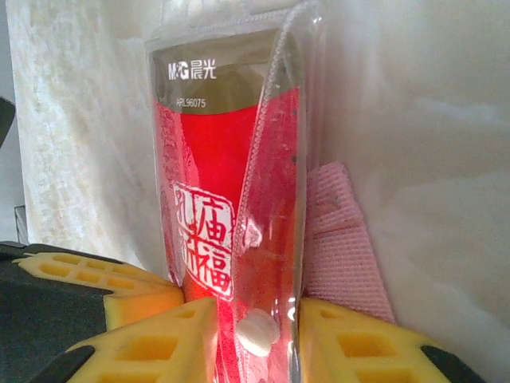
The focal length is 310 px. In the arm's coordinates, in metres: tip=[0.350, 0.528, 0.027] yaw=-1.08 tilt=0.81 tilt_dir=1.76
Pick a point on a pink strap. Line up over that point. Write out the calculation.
Pink strap: pixel (343, 247)
Where the gripper would land: (257, 313)
Offset right in the image ≈ 0.021 m
Offset up in the image ≈ 0.024 m
Image right, in the arm's axes = (cos(yaw), sin(yaw)) = (cos(-1.08), sin(-1.08)) = (0.471, -0.882)
Image up, in the arm's axes = (-sin(yaw), cos(yaw)) = (0.882, 0.471)
Move = offset right × image right + offset up × image up = 0.021 × (0.471, -0.882) + 0.024 × (0.882, 0.471) = (0.031, -0.007) m
Target = tip + move = (0.350, 0.528) + (0.031, -0.007) = (0.381, 0.521) m
Length of the move = √(0.031² + (-0.007)²) = 0.032 m
Already lined up (within 0.02 m)? 0.032 ≥ 0.02, so no
